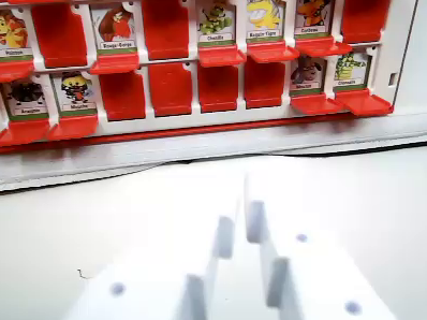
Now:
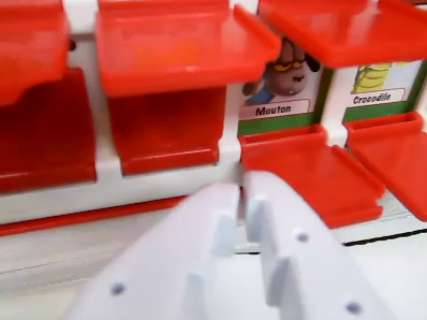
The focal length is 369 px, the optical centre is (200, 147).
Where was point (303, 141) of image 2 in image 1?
[316, 97]
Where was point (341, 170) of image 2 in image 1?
[329, 105]
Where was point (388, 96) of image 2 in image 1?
[354, 81]
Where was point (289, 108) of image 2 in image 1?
[310, 86]
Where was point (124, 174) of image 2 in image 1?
[246, 107]
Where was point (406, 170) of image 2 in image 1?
[355, 104]
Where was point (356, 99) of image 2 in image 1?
[339, 82]
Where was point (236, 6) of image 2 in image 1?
[288, 46]
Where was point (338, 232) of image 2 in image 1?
[338, 146]
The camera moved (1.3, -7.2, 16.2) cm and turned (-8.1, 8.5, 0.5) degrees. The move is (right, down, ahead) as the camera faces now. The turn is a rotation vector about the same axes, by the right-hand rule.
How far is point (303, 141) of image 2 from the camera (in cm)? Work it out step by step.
Same point in image 1: (316, 97)
Lens distortion: small
Without the rotation = (316, 97) rotated by (8.1, -8.5, -0.5) degrees = (260, 44)
Shift in y = 44 - 141 = -97 px
Pixels from centre = 44 - 147 = -103 px
Depth = (focal length · move down - pixels from centre · move ahead) / shift = (369 · (-7.2) - (-103) · 16.2) / (-97) = (-2656.8 - (-1668.6)) / (-97) = -988.2 / (-97) = 10.2 cm
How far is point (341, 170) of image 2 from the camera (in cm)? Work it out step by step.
Same point in image 1: (329, 105)
Lens distortion: small
Without the rotation = (329, 105) rotated by (8.1, -8.5, -0.5) degrees = (272, 53)
Shift in y = 53 - 170 = -117 px
Pixels from centre = 53 - 147 = -94 px
Depth = (focal length · move down - pixels from centre · move ahead) / shift = (369 · (-7.2) - (-94) · 16.2) / (-117) = (-2656.8 - (-1522.8)) / (-117) = -1134 / (-117) = 9.7 cm
